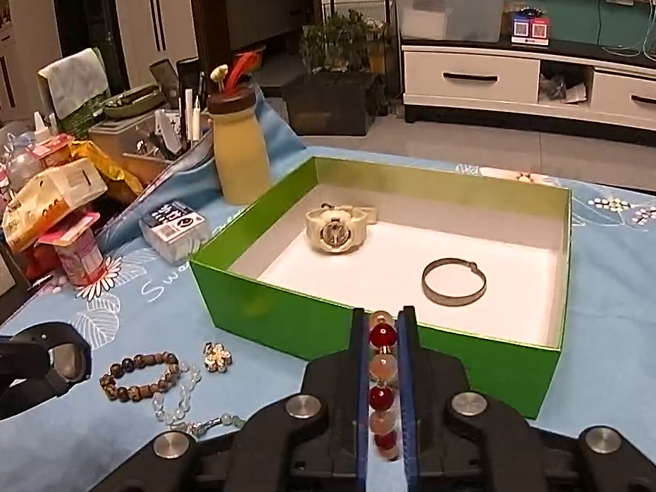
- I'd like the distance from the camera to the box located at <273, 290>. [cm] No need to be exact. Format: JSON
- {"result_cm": 28}
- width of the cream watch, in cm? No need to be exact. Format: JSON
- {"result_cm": 6}
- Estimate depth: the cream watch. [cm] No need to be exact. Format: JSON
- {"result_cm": 42}
